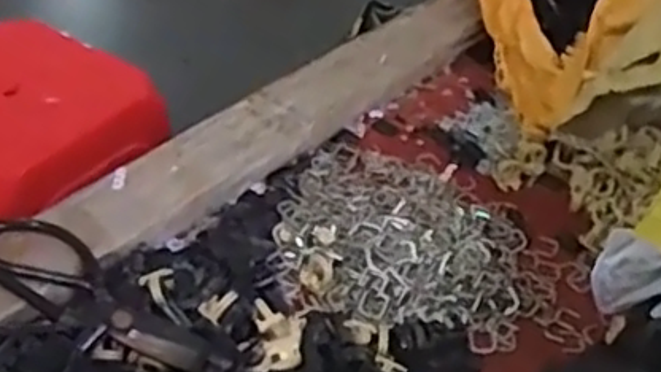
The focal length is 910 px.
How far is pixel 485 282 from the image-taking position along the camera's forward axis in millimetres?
644

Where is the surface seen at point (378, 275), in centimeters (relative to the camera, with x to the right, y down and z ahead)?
(3.4, 6.3, 63.5)

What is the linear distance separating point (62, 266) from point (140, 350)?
98 millimetres

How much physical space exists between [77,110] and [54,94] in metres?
0.050

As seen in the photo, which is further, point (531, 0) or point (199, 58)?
point (199, 58)

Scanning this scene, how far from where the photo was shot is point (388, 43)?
2.753 ft

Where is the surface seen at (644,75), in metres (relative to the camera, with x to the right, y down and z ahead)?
(0.248, -0.087, 0.717)

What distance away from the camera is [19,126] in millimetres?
1199

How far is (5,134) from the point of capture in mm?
1191

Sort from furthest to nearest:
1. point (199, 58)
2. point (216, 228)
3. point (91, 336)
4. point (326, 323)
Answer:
point (199, 58) → point (216, 228) → point (326, 323) → point (91, 336)

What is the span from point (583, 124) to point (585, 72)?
5.2 cm

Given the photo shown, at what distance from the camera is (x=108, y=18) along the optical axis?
7.726 ft

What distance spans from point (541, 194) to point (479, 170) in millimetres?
55

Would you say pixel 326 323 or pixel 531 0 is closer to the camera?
pixel 326 323

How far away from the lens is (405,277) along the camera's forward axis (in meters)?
0.636

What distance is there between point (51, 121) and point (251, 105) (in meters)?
0.570

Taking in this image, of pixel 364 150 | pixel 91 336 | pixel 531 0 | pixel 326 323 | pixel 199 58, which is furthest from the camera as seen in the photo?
pixel 199 58

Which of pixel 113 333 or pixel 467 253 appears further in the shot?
pixel 467 253

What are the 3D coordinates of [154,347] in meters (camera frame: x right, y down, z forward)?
(-0.108, 0.100, 0.560)

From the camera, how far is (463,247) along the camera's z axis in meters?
0.660

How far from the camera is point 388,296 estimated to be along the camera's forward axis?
0.632 meters

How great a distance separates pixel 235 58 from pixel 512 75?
143.3 centimetres

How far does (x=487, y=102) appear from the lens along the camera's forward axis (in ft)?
2.750
